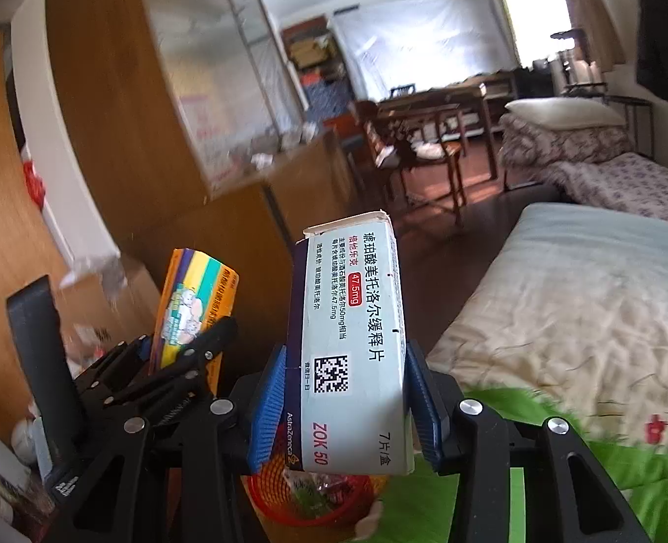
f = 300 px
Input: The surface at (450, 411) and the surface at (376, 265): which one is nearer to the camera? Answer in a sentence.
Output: The surface at (450, 411) is the nearer one.
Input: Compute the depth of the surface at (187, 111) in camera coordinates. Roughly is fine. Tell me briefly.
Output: Approximately 58 cm.
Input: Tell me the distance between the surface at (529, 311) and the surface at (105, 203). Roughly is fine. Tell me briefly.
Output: Straight line: 101 cm.
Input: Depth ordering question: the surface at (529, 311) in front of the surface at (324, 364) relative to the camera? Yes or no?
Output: No.
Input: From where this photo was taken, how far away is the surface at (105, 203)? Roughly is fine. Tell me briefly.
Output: Approximately 68 cm.
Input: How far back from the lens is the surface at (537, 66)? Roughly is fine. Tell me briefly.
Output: About 213 cm.
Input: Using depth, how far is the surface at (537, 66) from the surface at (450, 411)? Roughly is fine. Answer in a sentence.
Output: That's roughly 371 cm.
